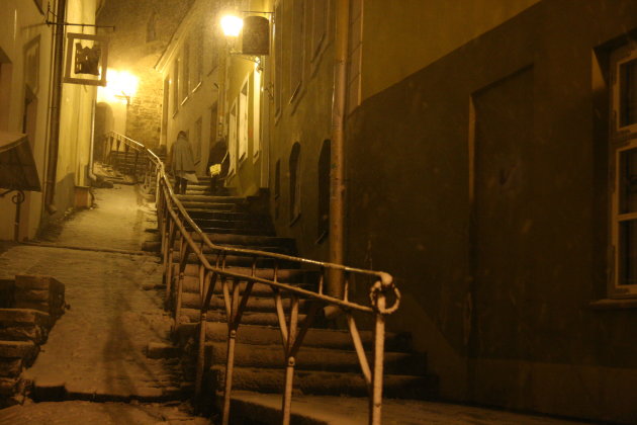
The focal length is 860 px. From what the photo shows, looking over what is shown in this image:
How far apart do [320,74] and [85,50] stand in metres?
5.59

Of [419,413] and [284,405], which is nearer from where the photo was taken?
[284,405]

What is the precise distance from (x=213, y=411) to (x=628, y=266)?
9.96 ft

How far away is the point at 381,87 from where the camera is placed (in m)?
9.09

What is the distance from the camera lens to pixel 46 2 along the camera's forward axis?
523 inches

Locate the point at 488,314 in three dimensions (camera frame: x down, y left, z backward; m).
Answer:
(0.83, -1.39, -6.99)

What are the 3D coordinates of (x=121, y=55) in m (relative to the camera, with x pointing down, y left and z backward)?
(-6.73, 8.42, -36.69)

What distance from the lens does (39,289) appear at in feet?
24.7

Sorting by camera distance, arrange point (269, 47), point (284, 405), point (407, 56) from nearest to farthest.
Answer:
point (284, 405), point (407, 56), point (269, 47)

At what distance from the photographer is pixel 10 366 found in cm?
616

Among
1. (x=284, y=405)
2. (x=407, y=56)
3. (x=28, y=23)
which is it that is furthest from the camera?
(x=28, y=23)

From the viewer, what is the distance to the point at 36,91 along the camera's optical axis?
513 inches

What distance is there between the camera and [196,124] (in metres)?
28.7

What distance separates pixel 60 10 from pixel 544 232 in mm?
10686

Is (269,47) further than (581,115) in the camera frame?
Yes

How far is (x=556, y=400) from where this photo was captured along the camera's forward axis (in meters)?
5.99

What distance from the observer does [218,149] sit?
72.4ft

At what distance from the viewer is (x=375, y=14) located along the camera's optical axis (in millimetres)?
9273

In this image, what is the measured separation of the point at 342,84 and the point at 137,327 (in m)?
3.63

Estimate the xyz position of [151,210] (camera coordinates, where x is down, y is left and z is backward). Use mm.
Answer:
(-33, 3678, -18828)

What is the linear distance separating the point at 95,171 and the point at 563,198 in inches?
857

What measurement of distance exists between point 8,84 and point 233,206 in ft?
19.0

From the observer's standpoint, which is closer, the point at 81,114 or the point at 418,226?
the point at 418,226
